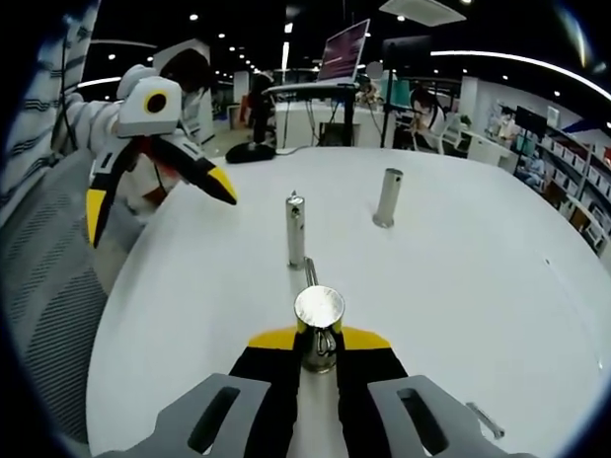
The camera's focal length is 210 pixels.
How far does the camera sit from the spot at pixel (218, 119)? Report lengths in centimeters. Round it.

Looks like 461cm.

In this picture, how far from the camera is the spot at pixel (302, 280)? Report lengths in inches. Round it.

Roughly 7in from the viewpoint.

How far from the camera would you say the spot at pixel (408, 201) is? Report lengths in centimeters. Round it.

Roughly 28cm from the viewpoint.

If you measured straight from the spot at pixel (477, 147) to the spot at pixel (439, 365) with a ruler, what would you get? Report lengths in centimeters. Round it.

Around 345cm, point to point.

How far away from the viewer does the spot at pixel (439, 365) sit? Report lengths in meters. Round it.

Maybe 0.10m.

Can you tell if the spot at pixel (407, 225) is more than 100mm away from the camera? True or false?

True.

